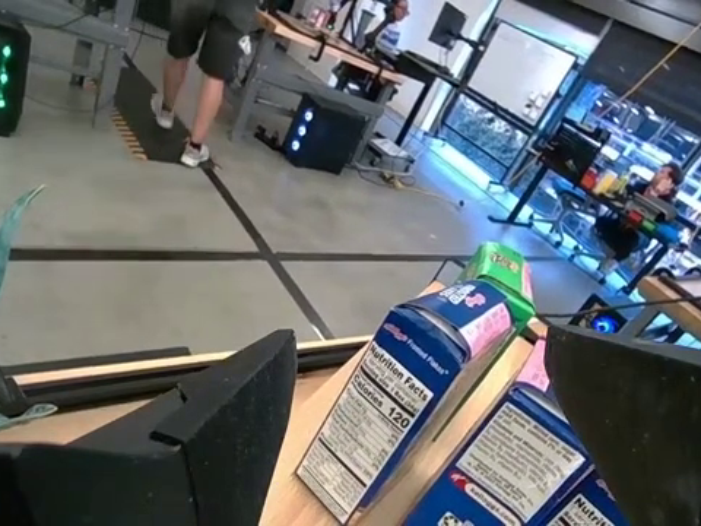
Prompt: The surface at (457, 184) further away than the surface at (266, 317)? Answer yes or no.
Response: Yes.

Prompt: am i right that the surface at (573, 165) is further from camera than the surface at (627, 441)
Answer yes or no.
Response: Yes.

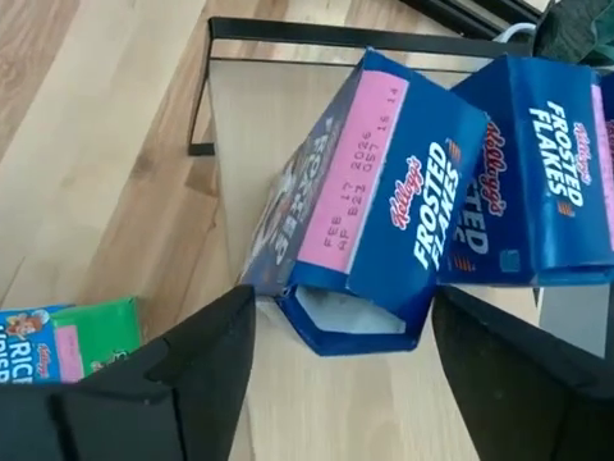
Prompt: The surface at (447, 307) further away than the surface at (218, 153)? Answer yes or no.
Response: No.

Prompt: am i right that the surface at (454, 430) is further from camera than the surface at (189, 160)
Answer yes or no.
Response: No.

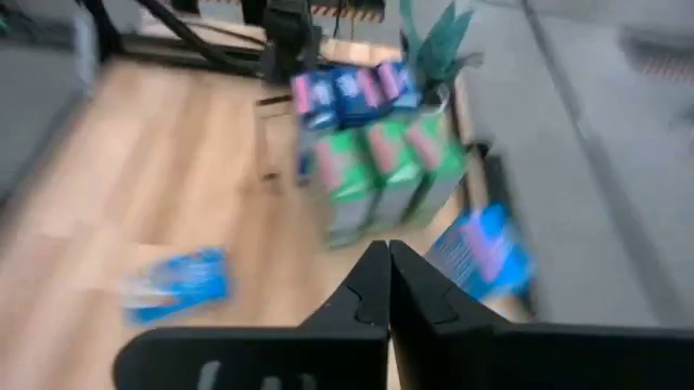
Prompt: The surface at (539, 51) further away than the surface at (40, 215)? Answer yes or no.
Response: Yes.

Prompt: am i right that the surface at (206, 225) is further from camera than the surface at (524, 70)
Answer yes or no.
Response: No.

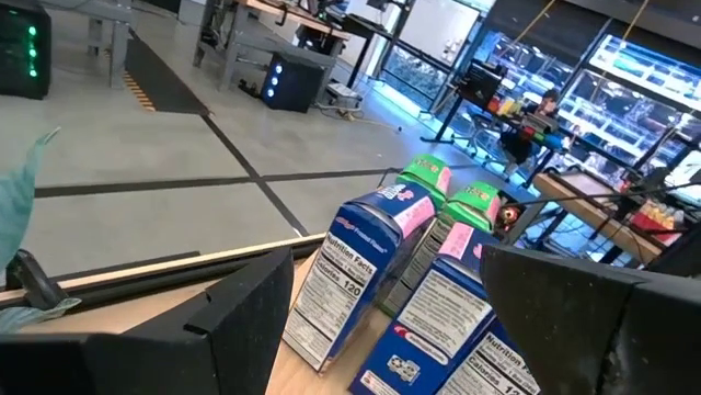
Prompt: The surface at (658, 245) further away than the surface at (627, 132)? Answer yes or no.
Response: No.

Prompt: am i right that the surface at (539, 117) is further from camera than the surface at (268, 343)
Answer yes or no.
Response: Yes.

